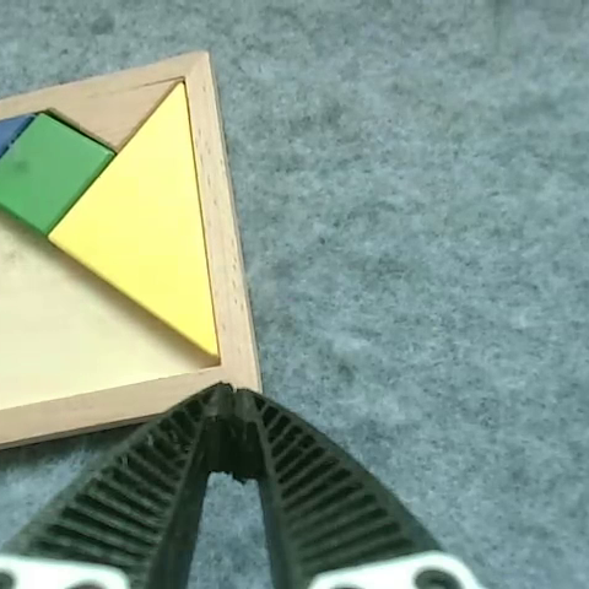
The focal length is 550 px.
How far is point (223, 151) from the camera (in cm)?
17.7
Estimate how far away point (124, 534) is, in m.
0.08
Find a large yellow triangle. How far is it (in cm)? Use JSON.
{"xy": [149, 234], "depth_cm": 16.7}
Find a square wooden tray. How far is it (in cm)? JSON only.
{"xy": [238, 308], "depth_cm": 15.5}
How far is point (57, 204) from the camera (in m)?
0.17
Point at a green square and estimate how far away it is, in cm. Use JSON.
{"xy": [43, 169], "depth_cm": 18.0}
